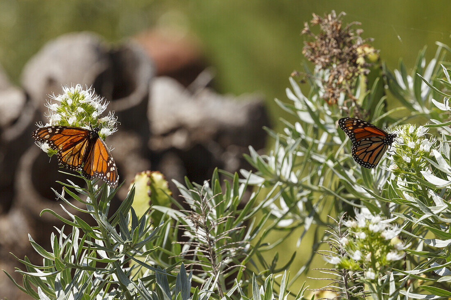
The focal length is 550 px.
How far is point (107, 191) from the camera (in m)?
0.46
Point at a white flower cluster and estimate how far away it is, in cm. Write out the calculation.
Location: (369, 245)
Edge pixels: (332, 263), (400, 229)
Apparent size = sqrt((400 - 332)^2 + (263 - 229)^2) = 76 px
True size: about 5.8 cm
Depth = focal length * true size / apparent size = 550 * 5.8 / 76 = 42.0 cm
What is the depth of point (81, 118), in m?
0.45
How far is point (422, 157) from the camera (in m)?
0.45
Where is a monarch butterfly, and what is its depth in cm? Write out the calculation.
Location: (80, 151)
Edge pixels: (39, 128), (118, 176)
Apparent size = sqrt((118 - 39)^2 + (176 - 128)^2) = 92 px
True size: about 7.5 cm
Depth = focal length * true size / apparent size = 550 * 7.5 / 92 = 44.8 cm
